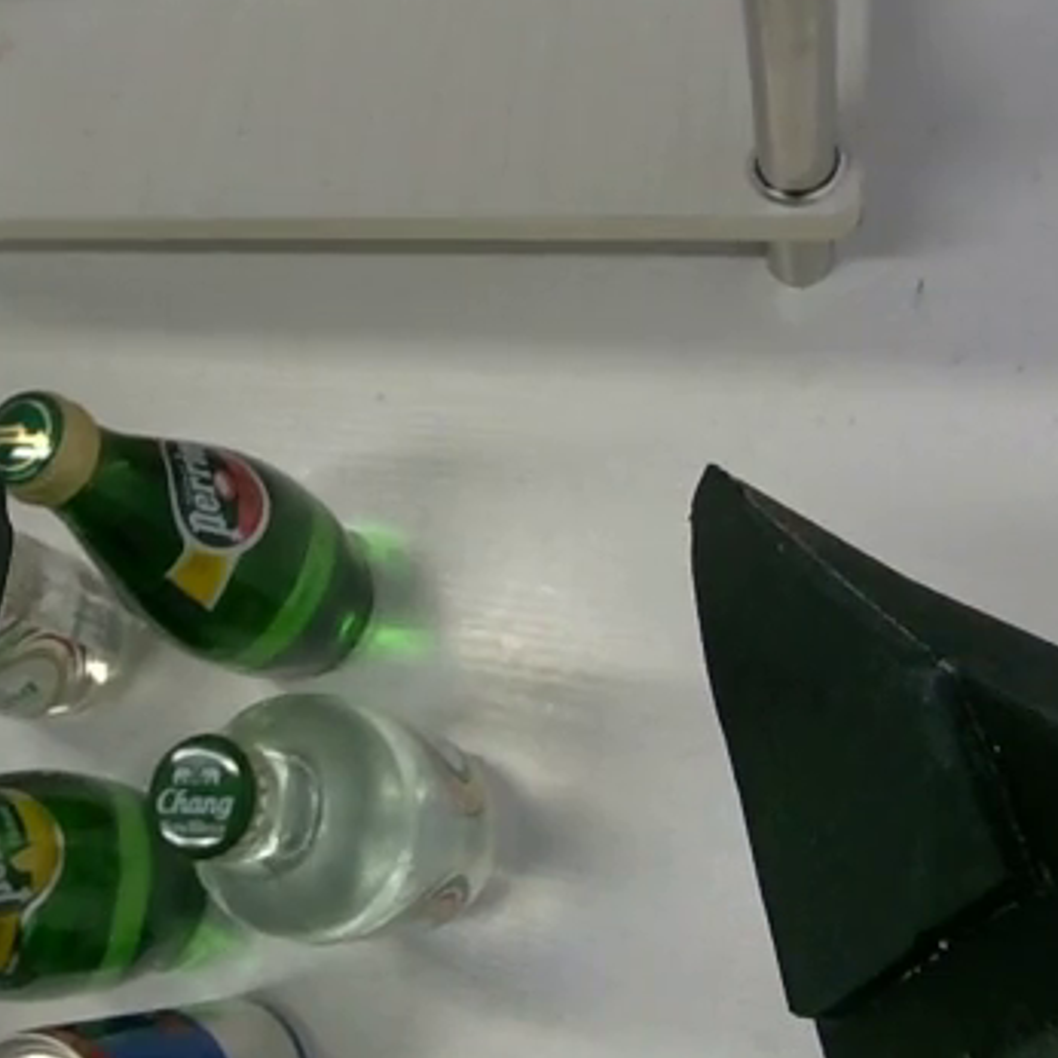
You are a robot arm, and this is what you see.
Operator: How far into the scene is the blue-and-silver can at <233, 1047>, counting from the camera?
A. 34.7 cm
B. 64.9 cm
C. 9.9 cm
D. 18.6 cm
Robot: A.
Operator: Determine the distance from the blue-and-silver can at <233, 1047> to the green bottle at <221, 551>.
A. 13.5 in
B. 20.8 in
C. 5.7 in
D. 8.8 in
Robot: C.
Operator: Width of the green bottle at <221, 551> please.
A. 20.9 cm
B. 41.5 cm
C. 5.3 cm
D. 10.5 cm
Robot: C.
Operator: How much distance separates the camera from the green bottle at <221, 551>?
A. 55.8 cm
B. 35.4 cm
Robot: B.
